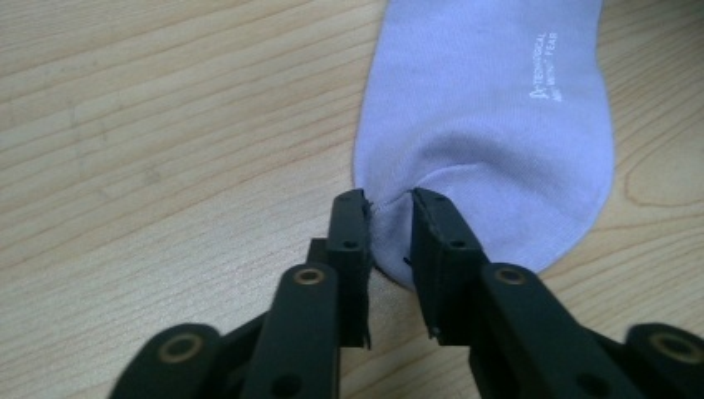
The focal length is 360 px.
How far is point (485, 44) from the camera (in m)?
0.127
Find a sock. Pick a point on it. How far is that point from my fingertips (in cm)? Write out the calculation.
Where the fingertips would meet: pixel (382, 223), depth ≈ 11.4 cm
Sock: pixel (485, 122), depth ≈ 9.9 cm
Ahead = object depth - fingertip depth = 9.9 - 11.4 = -1.5 cm
Right of the fingertips ≈ 2.7 cm
Down from the fingertips ≈ -2.9 cm
Distance = √(ahead² + right² + down²) = √((-1.5)² + 2.7² + (-2.9)²) = 4.2 cm
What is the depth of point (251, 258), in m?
0.111
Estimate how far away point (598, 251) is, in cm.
11.5
